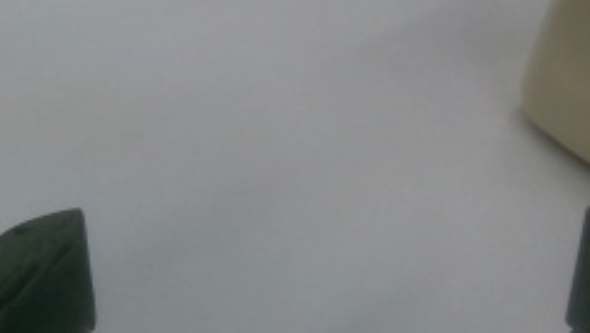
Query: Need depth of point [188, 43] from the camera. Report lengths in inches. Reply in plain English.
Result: Point [188, 43] is at a depth of 10.8 inches.
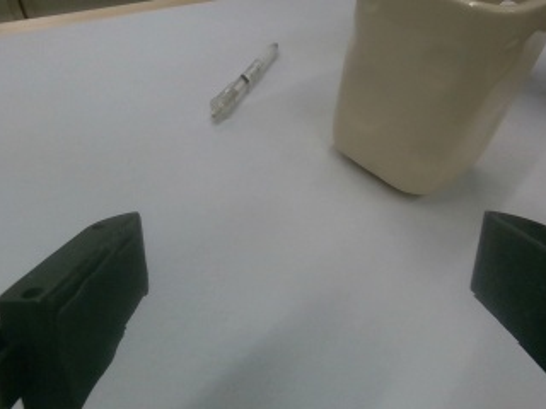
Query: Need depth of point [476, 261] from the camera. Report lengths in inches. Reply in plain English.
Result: Point [476, 261] is at a depth of 3.6 inches.
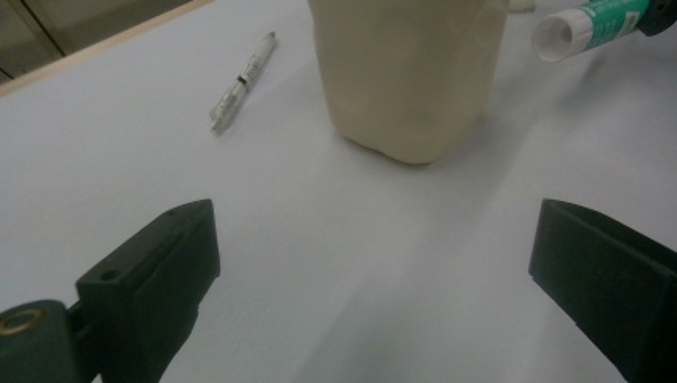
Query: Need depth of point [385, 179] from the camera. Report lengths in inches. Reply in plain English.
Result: Point [385, 179] is at a depth of 7.8 inches.
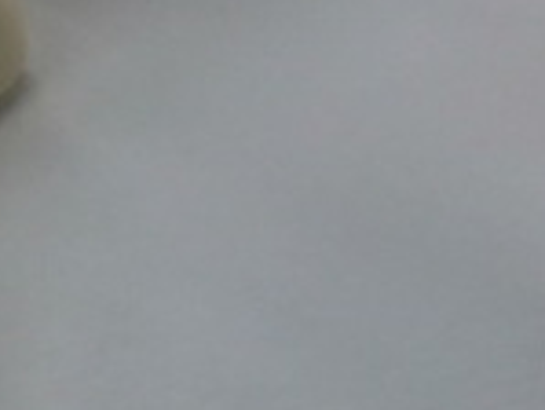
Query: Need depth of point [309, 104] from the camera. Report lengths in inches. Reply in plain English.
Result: Point [309, 104] is at a depth of 8.3 inches.
